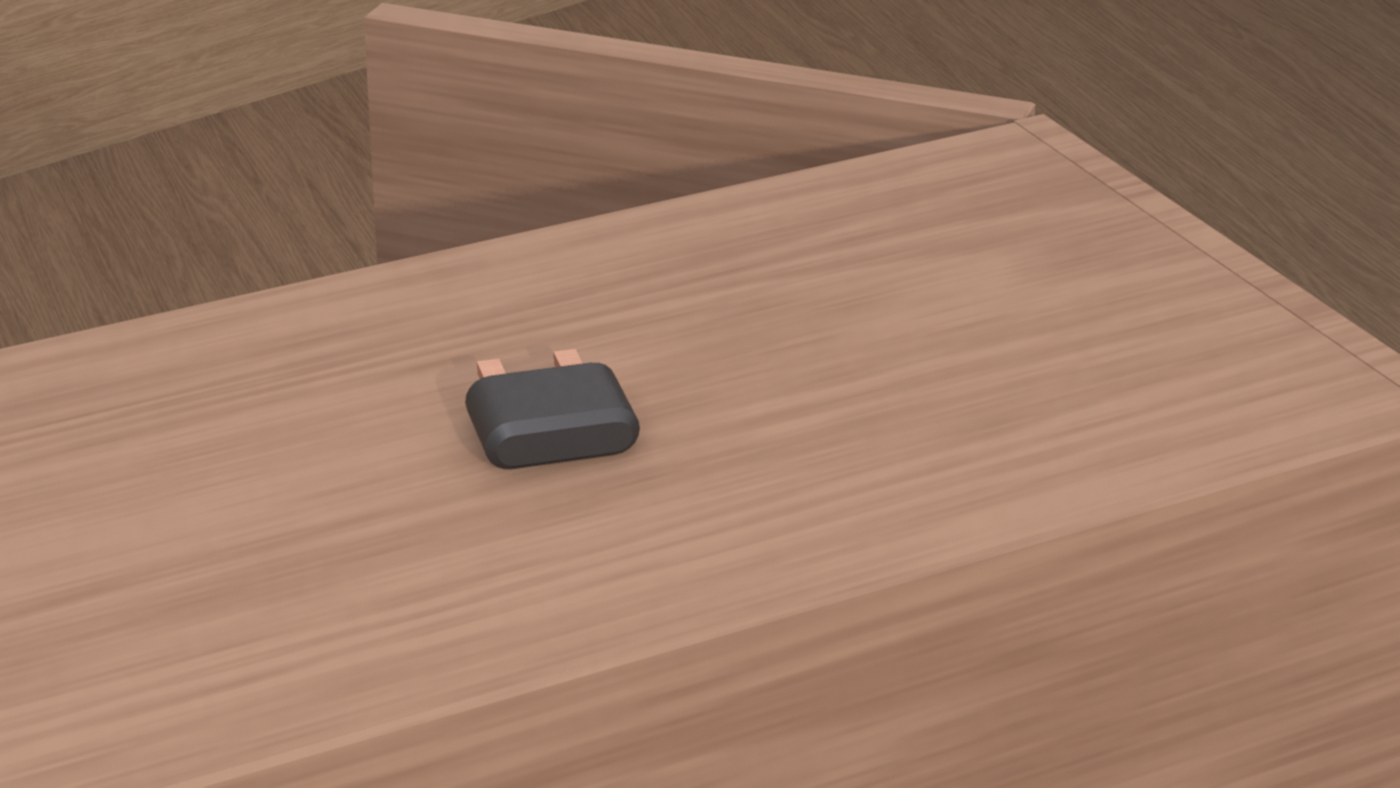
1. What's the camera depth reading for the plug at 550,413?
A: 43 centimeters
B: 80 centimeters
B
